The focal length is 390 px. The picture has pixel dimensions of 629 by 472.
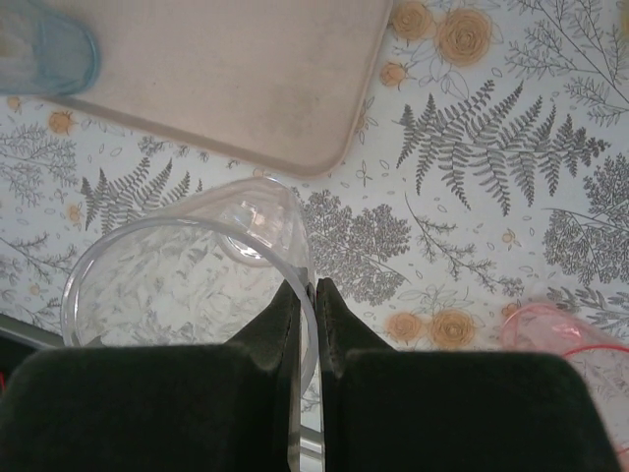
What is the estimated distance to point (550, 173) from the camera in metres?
0.301

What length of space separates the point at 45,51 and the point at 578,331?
0.455 metres

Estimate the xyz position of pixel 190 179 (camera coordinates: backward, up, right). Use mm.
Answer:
(-335, 48, -110)

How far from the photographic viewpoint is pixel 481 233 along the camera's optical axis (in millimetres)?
318

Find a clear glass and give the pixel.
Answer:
[182,280]

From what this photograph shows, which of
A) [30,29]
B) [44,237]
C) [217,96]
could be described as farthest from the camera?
[44,237]

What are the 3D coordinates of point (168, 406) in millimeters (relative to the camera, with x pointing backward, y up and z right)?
(-32, -14, -12)

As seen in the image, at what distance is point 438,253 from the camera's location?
0.326m

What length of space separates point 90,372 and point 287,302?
0.079 metres

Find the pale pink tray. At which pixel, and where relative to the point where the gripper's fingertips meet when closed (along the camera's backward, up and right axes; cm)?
[230,69], offset (-15.8, 15.1, -6.7)

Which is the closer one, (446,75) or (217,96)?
(446,75)

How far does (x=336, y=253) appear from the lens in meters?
0.336

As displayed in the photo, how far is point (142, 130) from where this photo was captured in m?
0.328

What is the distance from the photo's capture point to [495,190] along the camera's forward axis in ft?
1.013

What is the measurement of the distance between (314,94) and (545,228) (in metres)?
0.215

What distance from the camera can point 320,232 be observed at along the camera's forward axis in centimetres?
33.3

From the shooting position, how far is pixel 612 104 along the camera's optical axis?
0.285 meters

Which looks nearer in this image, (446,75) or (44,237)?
(446,75)

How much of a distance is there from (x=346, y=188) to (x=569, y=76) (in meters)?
0.185
